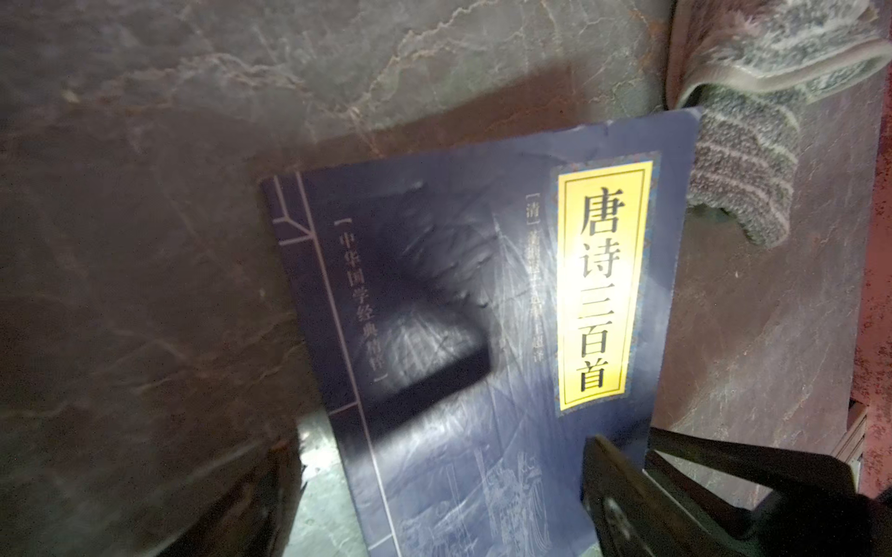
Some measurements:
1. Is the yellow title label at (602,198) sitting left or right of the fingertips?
right
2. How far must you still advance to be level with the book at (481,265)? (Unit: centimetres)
3.0
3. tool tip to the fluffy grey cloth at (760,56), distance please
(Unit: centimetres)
18.6
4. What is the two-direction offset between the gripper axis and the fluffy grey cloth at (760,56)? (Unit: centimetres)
right by 12.7, then up by 10.5
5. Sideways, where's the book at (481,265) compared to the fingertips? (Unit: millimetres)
right by 13
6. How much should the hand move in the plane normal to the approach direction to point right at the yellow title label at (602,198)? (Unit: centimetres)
right by 5.3, then up by 6.3
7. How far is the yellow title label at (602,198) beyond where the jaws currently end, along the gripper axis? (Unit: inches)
1.6
